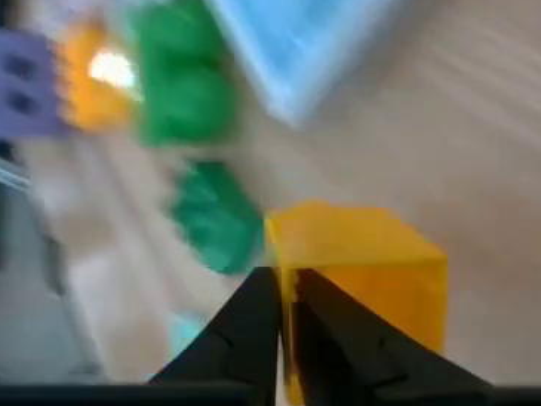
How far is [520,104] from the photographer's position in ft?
0.392

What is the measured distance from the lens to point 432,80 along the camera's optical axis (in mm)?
137

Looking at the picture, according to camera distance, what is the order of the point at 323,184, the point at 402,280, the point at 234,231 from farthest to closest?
the point at 234,231 > the point at 323,184 > the point at 402,280

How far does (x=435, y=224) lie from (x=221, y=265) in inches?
3.78

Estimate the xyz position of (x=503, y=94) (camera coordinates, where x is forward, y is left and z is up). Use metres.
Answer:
(0.122, -0.057, 0.027)

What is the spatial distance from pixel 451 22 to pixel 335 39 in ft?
0.099

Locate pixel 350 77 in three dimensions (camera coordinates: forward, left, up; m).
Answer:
(0.159, -0.026, 0.041)

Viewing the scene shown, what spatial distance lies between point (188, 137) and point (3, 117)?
22.0cm

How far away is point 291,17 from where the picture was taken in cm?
15.2

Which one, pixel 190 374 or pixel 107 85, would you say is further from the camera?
pixel 107 85

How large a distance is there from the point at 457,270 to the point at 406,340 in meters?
0.072

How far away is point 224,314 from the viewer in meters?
0.079

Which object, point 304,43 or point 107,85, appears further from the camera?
point 107,85

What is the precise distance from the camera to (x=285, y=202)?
7.50 inches

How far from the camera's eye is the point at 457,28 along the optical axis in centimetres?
13.0

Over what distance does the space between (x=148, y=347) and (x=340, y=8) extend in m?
0.251

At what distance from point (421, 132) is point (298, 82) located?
0.132ft

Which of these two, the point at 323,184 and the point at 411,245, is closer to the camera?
the point at 411,245

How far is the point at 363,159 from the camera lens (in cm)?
15.8

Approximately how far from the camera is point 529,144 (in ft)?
0.390

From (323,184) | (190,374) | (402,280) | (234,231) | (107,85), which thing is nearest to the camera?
(190,374)

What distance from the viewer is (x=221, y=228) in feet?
0.647

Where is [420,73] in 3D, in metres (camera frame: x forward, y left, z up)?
(0.139, -0.042, 0.037)
